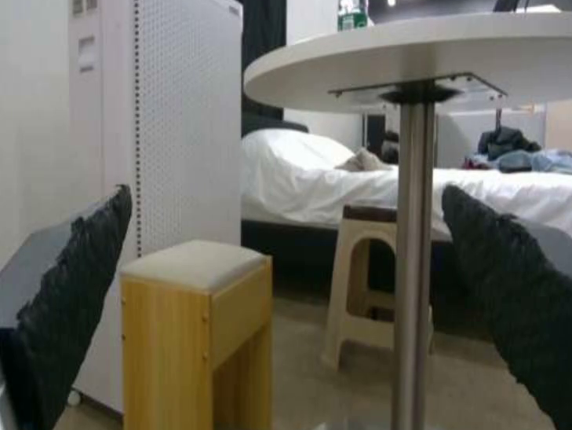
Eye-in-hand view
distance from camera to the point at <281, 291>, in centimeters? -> around 236.6 centimeters
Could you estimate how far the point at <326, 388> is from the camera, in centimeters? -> around 139.9 centimeters
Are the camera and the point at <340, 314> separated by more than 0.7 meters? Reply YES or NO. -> YES
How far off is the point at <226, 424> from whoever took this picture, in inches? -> around 45.6 inches
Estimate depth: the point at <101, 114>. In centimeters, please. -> around 104.2 centimeters
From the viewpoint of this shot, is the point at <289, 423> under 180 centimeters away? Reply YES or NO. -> YES
